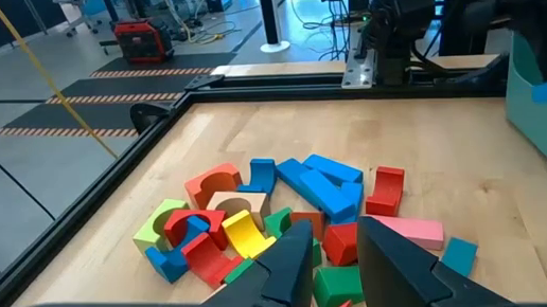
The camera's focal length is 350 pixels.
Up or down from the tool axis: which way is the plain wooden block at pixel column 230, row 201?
Move the gripper down.
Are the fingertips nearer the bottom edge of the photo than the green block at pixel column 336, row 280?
No.
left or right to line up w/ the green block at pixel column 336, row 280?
Right.
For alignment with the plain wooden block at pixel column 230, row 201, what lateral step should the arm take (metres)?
Probably 0.090 m left.
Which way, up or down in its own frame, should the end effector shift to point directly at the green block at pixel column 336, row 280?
It's down in the gripper's frame.
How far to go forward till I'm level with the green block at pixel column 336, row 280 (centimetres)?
I'd say 14.8 cm.
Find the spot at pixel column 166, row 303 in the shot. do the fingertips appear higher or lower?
In the shot, the fingertips appear higher than the spot at pixel column 166, row 303.
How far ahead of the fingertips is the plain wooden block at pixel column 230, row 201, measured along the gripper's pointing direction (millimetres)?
247 mm ahead.
